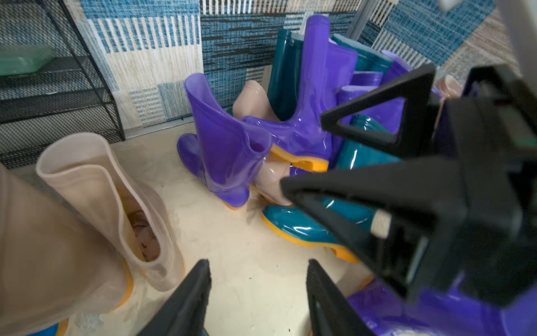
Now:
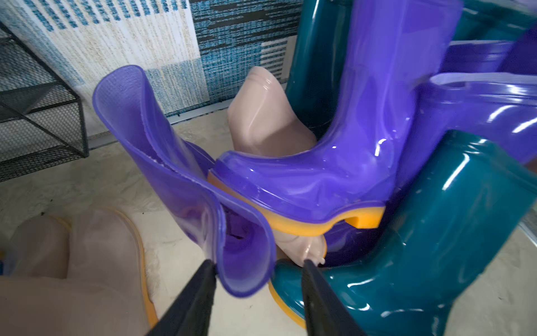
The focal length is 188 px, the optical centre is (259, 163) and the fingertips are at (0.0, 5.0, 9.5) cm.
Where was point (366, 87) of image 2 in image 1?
[311, 90]
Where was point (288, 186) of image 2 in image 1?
[276, 131]
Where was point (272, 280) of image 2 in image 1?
[265, 213]
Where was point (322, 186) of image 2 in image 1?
[292, 135]
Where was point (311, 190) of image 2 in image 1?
[288, 135]
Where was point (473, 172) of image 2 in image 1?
[368, 135]
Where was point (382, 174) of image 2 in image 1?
[322, 135]
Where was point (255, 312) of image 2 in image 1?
[253, 247]
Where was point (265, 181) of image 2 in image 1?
[266, 127]
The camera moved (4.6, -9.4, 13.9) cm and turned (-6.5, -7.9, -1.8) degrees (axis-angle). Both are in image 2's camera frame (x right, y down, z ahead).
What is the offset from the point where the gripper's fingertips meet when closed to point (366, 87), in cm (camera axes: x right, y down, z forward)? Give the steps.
In image 1: (311, 90)
Lens distortion: small, but non-square pixels can throw off triangulation
Depth ≈ 18.7 cm
Right of the camera ≈ 10.7 cm
Down from the camera ≈ -7.0 cm
From the fingertips = (right, down, depth) − fingertips = (10.7, -7.0, 18.7) − (0.0, 5.0, 9.5) = (10.7, -12.0, 9.2) cm
If I closed now, would that point be between the fingertips? no
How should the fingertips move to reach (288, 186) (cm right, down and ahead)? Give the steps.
In image 1: (276, 131)
Lens distortion: small, but non-square pixels can throw off triangulation
Depth ≈ 13.6 cm
Right of the camera = (x − centre x) × depth / focal length = (288 − 259) × 13.6 / 188 = 2.1 cm
Down from the camera = (y − centre y) × depth / focal length = (186 − 163) × 13.6 / 188 = 1.7 cm
From the fingertips = (right, down, depth) − fingertips = (2.1, 1.7, 13.6) − (0.0, 5.0, 9.5) = (2.1, -3.3, 4.1) cm
If I closed now, would that point be between the fingertips? no
